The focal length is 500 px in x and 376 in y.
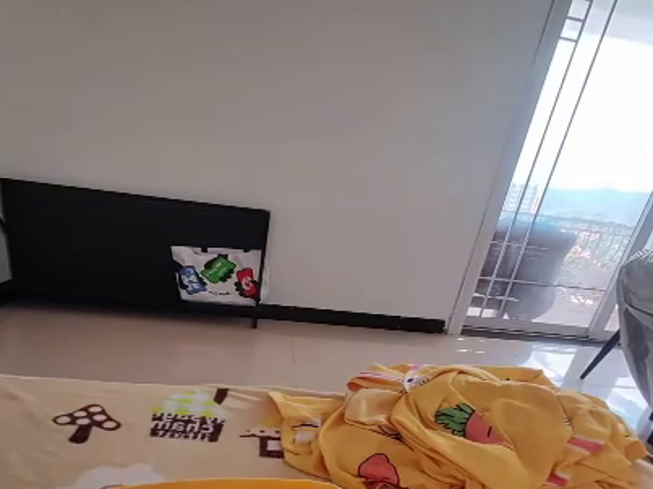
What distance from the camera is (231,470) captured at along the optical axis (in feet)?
1.811

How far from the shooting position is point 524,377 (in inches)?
32.26

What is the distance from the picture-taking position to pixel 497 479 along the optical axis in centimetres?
49.3

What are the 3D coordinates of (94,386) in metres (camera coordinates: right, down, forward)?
(-0.390, 0.307, 0.802)

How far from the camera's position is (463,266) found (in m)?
2.650

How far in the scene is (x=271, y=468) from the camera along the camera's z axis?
0.560 metres

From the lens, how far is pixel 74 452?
0.574 metres

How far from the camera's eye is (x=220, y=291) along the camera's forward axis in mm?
2401

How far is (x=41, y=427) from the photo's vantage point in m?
0.631

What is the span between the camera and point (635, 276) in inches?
57.76
